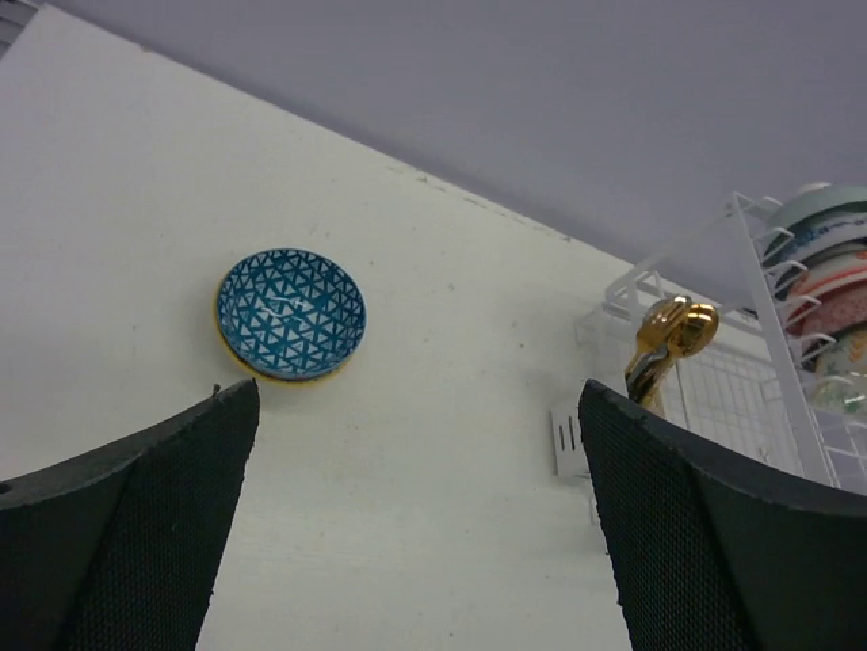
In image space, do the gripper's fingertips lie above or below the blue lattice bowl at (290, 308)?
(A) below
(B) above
(A)
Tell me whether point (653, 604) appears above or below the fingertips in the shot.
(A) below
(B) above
(A)
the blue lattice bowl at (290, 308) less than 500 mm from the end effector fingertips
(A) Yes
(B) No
(A)
